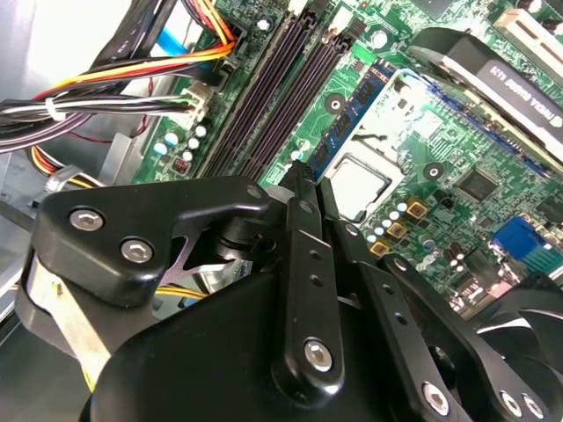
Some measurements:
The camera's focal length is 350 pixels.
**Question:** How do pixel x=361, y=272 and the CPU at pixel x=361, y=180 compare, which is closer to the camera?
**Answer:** Pixel x=361, y=272.

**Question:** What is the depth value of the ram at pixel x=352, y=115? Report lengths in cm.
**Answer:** Approx. 19.3 centimeters.

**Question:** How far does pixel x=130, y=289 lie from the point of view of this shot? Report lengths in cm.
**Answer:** Approx. 7.0 centimeters.

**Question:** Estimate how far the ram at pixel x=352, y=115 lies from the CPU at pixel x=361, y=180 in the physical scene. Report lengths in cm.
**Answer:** Approx. 4.1 centimeters.

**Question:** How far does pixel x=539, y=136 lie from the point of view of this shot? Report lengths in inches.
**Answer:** Approx. 5.1 inches.

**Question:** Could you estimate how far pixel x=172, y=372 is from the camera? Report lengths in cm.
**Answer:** Approx. 5.7 centimeters.

